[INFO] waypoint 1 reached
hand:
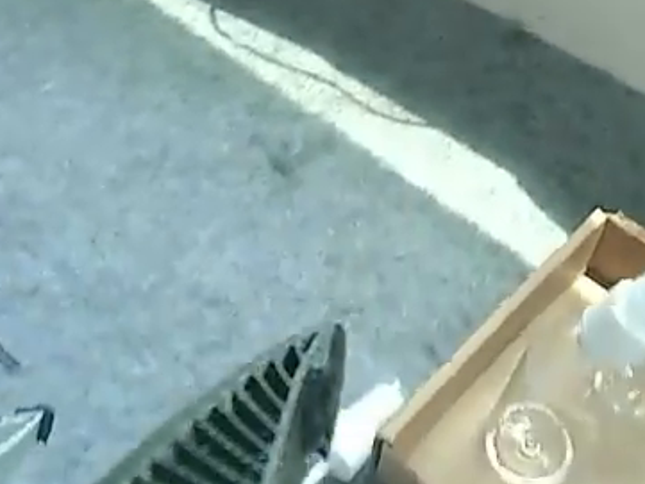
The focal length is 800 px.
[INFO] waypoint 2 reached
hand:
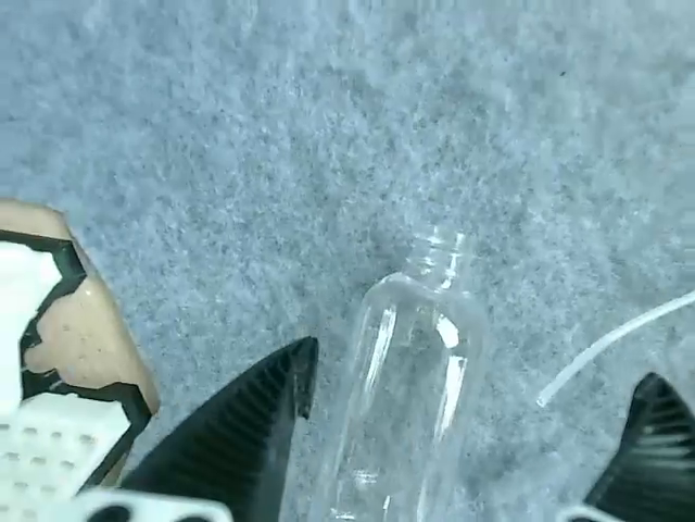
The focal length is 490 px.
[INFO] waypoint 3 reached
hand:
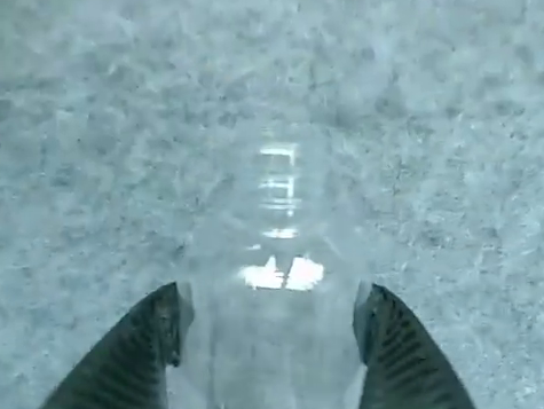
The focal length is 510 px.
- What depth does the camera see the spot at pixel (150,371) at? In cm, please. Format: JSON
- {"answer_cm": 10}
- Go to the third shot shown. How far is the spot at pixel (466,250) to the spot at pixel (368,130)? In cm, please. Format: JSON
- {"answer_cm": 5}
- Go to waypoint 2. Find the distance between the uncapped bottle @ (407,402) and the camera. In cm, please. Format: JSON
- {"answer_cm": 17}
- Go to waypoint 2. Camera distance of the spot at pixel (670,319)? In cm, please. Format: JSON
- {"answer_cm": 17}
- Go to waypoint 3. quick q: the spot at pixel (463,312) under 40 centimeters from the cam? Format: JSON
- {"answer": true}
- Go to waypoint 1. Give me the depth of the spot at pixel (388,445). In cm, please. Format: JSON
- {"answer_cm": 29}
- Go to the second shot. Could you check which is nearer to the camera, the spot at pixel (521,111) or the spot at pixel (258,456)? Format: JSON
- {"answer": "spot at pixel (258,456)"}
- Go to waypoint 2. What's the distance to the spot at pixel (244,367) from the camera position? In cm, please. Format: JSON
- {"answer_cm": 17}
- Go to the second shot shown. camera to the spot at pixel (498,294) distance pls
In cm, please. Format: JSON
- {"answer_cm": 17}
